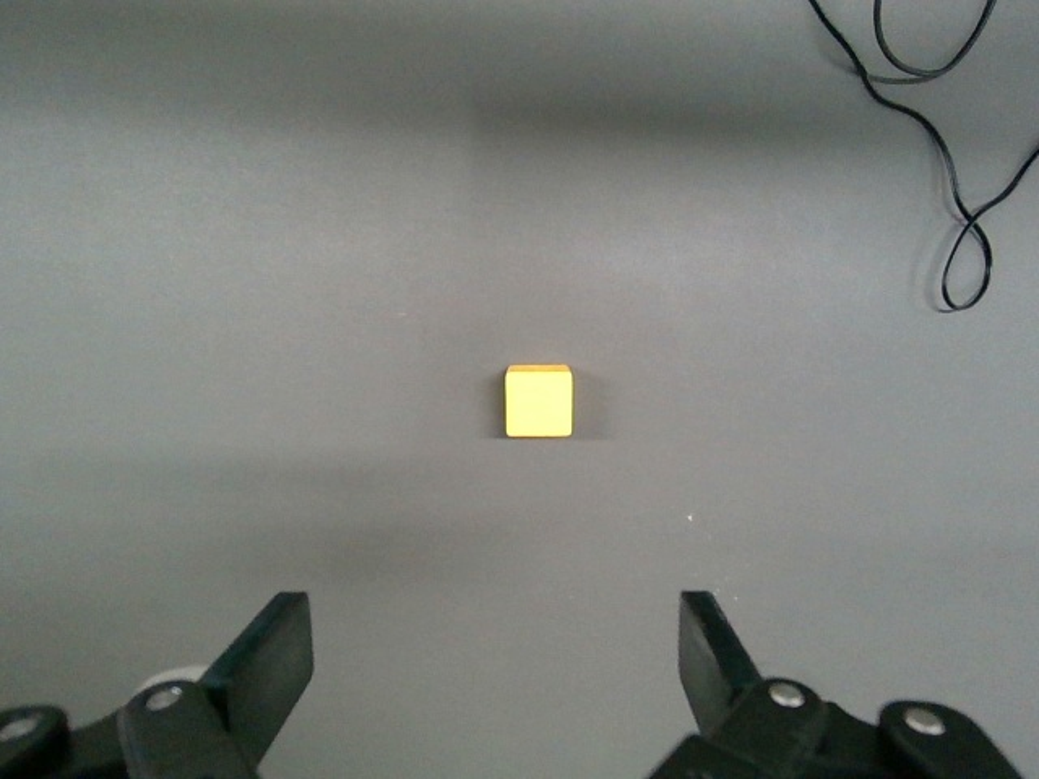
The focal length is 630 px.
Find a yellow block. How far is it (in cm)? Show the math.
Location: (539, 390)
Opposite edges: (538, 365), (538, 437)
Size in pixels = 437 - 365 = 72 px
Real size ≈ 5.4 cm
Depth = focal length × real size / size in pixels = 630 × 5.4 / 72 = 47.2 cm
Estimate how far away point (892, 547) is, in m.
0.546
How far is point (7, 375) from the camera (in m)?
0.532
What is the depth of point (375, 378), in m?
0.530
